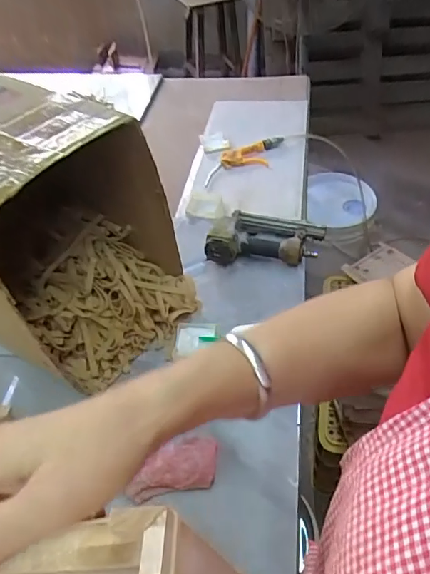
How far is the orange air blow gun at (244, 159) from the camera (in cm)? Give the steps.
Edges: (204, 187), (284, 138)
Real span ≈ 24.6 cm
Span in pixels = √((284 − 204)² + (187 − 138)²) = 94 px
Focal length ≈ 450 px
Depth = focal length × real span / span in pixels = 450 × 24.6 / 94 = 117.8 cm
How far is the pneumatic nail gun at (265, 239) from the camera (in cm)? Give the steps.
Edges: (205, 237), (324, 239)
Real span ≈ 25.1 cm
Span in pixels = √((324 − 205)² + (239 − 237)²) = 119 px
Depth = focal length × real span / span in pixels = 450 × 25.1 / 119 = 94.9 cm
